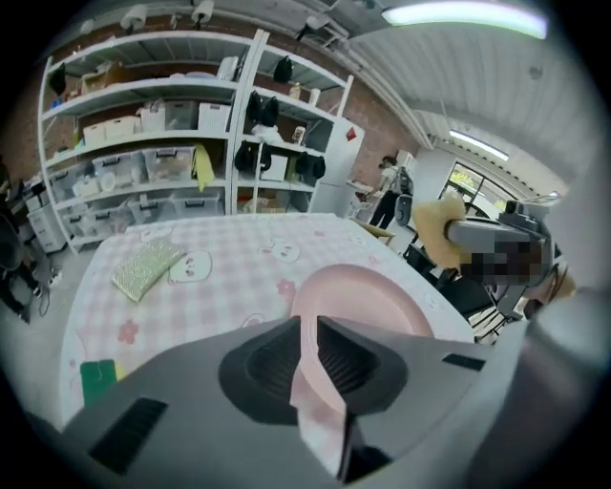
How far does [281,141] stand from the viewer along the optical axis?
1.172 m

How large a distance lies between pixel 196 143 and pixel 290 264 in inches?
57.57

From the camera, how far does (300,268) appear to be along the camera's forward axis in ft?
0.911

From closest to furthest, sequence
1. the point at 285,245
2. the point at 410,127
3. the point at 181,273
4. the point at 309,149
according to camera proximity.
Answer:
the point at 181,273
the point at 285,245
the point at 309,149
the point at 410,127

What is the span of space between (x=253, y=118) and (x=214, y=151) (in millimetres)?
783

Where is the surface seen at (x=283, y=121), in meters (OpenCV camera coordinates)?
(-0.273, -1.566, 1.487)

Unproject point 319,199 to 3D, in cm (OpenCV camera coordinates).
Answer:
(19.7, -61.5, 186.9)

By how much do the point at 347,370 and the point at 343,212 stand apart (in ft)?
8.483

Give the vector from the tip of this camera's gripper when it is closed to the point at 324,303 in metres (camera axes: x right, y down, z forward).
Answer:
(0.023, 0.038, 0.105)

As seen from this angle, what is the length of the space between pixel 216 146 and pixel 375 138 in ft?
9.352

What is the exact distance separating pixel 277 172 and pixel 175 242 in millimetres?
1386

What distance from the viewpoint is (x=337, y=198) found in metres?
2.031

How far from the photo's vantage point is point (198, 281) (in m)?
0.191

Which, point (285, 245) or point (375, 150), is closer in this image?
point (285, 245)

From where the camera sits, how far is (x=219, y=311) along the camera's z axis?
6.55 inches

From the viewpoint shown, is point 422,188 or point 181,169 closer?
point 181,169

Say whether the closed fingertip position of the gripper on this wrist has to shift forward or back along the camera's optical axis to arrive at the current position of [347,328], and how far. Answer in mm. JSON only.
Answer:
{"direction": "back", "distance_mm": 29}

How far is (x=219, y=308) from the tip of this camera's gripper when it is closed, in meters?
0.143

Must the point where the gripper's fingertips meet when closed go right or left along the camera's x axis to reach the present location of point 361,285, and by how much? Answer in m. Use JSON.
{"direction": "right", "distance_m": 0.101}

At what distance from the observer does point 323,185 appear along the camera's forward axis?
176.6 cm

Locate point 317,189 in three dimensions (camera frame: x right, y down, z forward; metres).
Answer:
(0.158, -0.687, 1.709)

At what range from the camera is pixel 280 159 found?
51.34 inches

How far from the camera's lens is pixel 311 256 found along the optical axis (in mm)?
318

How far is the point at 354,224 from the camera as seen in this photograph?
55.2 centimetres

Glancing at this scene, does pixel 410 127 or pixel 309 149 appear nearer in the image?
pixel 309 149

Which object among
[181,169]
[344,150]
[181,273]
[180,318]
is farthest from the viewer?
[344,150]

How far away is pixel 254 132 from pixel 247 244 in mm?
1398
